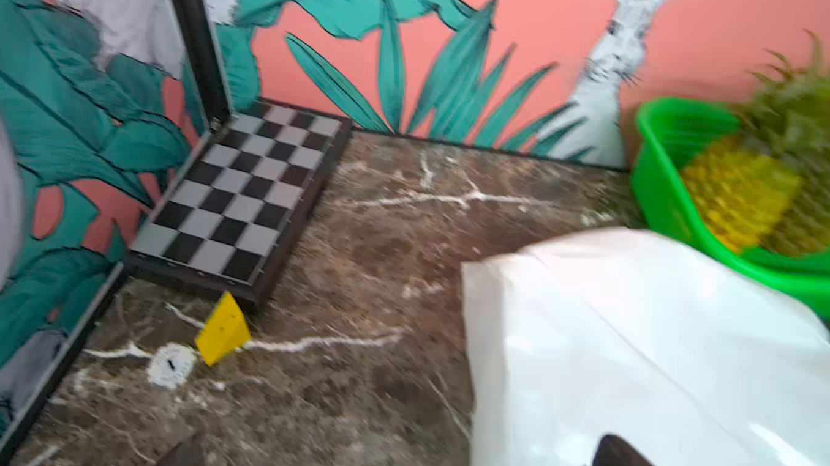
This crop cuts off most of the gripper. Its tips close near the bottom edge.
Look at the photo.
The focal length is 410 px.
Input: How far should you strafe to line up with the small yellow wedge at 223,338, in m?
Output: left: 0.147 metres
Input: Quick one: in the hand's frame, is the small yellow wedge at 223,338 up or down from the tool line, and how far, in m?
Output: down: 0.157 metres
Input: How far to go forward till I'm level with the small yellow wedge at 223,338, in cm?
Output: ~21.3 centimetres
